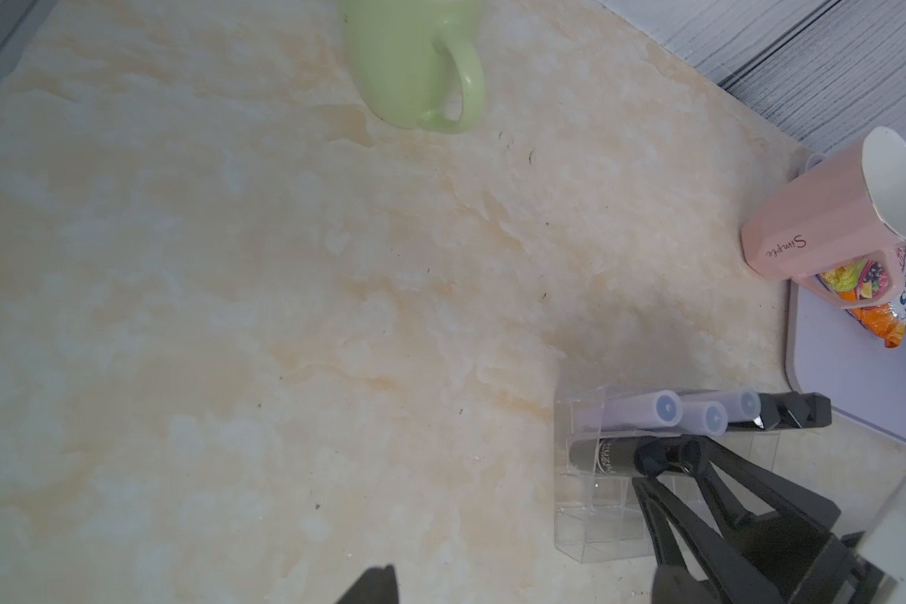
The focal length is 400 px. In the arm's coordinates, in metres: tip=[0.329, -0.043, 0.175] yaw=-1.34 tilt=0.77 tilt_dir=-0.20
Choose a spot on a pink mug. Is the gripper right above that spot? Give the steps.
Pink mug: at (855, 207)
Spot straight below the gripper: (416, 500)
Gap right in the image ≈ 0.280 m
Gap up in the image ≈ 0.182 m
Image right, in the arm's axes = (cos(yaw), sin(yaw)) = (cos(-1.34), sin(-1.34)) = (0.229, -0.973)
Image up, in the arm's axes = (-sin(yaw), cos(yaw)) = (0.973, 0.229)
Move = gap right × image right + gap up × image up = 0.280 × (0.229, -0.973) + 0.182 × (0.973, 0.229) = (0.241, -0.231) m
Target = tip + move = (0.329, -0.043) + (0.241, -0.231) = (0.570, -0.274) m
Distance to move = √(0.241² + (-0.231)²) = 0.334 m
Lined up (within 0.02 m)? 0.334 ≥ 0.02, so no
